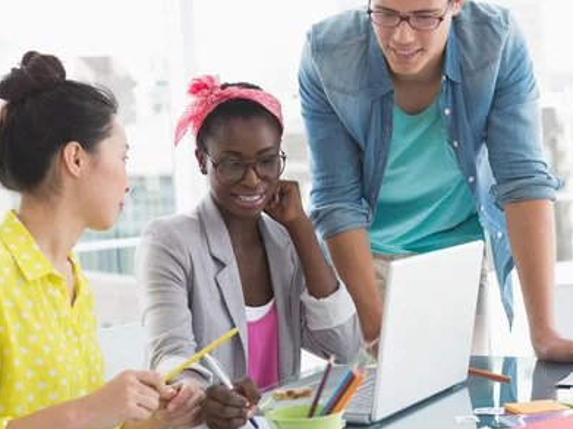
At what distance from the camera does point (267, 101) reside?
6.47ft

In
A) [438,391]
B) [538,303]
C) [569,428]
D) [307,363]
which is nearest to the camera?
[569,428]

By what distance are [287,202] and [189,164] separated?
183 centimetres

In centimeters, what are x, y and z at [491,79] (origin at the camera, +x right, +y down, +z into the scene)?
(40, -26, 198)

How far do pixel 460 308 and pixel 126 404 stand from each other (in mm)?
588

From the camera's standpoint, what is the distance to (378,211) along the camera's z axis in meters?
2.14

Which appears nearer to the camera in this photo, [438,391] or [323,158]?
[438,391]

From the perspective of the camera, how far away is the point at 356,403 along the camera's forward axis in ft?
4.83

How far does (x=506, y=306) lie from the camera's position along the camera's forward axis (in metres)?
2.24

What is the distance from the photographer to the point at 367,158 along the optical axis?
206 cm

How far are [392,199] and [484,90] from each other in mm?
295

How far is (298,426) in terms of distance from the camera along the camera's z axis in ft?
3.36

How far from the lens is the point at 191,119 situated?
6.55 ft

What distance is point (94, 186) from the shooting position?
5.20 feet

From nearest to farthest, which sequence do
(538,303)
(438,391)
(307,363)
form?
(438,391) → (538,303) → (307,363)

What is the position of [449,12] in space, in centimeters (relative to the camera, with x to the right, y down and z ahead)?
(29, -36, 184)

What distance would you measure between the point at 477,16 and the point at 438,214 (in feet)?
1.33

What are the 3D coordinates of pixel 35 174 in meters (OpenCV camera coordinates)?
(-0.38, -0.06, 1.55)

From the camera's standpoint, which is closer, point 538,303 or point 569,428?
point 569,428

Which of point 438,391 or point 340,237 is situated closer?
point 438,391

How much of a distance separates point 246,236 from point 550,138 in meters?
2.17

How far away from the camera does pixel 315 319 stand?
6.49ft

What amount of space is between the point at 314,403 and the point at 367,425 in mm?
398
